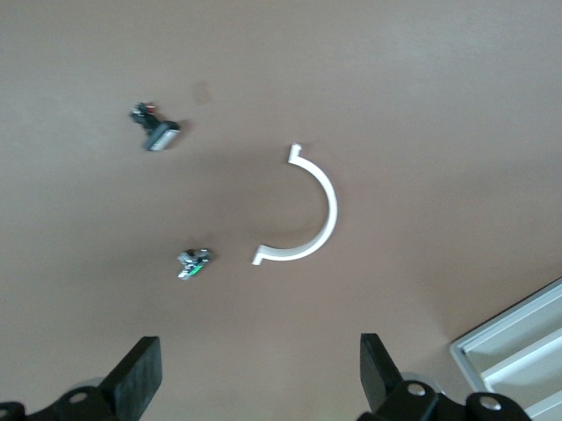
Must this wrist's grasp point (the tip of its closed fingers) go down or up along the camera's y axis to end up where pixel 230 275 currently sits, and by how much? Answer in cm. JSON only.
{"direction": "down", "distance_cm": 3.8}

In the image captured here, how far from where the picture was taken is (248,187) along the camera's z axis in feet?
1.66

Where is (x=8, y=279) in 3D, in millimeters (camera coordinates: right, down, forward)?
(-478, 113, 585)

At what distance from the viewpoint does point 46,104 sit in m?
0.48

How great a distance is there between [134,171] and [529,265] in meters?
0.62

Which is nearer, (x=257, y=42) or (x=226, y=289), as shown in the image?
(x=257, y=42)

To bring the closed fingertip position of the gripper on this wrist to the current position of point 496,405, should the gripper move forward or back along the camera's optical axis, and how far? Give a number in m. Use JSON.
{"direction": "back", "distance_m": 0.071}

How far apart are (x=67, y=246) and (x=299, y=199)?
0.39 meters

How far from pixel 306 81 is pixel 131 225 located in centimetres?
34.7

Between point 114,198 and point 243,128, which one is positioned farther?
point 114,198

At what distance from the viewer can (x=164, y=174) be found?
507mm

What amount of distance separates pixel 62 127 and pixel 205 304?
1.148ft

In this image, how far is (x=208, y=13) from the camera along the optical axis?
0.43m

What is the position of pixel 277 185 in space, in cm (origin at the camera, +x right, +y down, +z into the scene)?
(-1.0, -4.2, 50.2)

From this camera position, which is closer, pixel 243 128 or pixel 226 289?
pixel 243 128

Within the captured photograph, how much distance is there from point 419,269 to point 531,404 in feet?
0.71

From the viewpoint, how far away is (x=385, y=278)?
1.774 feet

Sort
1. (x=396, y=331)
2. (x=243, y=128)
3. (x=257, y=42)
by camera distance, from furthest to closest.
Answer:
(x=396, y=331)
(x=243, y=128)
(x=257, y=42)

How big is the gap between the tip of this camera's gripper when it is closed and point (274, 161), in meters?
0.35

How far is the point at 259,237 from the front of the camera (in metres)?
0.53

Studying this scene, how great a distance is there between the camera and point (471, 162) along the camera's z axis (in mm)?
474

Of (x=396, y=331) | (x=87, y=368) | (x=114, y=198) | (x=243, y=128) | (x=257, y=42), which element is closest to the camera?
(x=257, y=42)

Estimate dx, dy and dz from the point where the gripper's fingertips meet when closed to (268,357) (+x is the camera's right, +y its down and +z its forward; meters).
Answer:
(-0.017, 0.193, 0.441)

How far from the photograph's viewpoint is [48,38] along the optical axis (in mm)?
455

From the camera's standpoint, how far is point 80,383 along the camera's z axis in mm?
653

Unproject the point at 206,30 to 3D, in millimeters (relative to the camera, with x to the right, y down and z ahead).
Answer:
(-100, -240, 441)

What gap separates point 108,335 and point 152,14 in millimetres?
531
